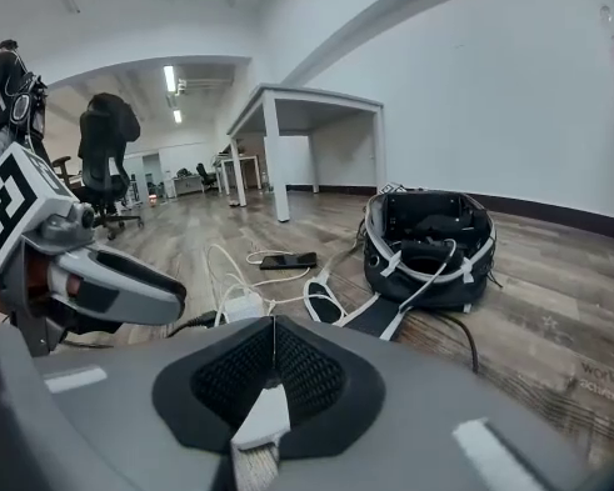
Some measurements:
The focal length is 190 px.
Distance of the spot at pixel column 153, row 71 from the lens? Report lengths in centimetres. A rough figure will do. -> 230 cm
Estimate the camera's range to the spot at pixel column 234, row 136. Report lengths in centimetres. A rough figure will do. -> 153 cm
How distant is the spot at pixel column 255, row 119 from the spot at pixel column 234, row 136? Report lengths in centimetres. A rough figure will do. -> 52 cm
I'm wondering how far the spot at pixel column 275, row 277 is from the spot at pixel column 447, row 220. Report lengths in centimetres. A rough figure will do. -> 50 cm
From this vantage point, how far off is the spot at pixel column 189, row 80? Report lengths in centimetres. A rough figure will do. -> 286 cm
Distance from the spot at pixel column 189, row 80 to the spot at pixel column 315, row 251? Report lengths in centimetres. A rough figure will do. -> 517 cm
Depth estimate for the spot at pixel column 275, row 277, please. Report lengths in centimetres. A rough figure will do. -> 50 cm
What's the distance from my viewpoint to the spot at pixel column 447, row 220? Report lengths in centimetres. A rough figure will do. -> 48 cm
